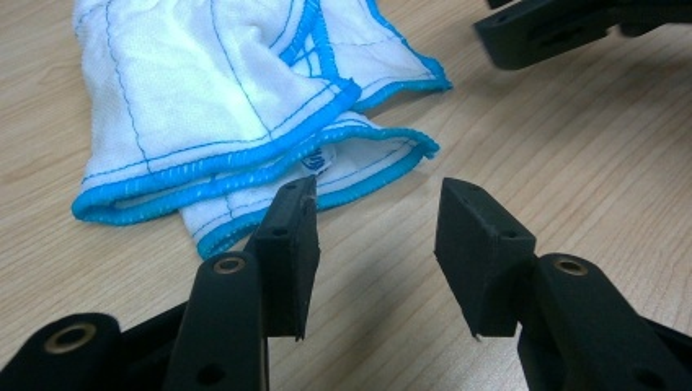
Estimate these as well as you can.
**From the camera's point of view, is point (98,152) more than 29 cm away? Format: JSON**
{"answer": false}

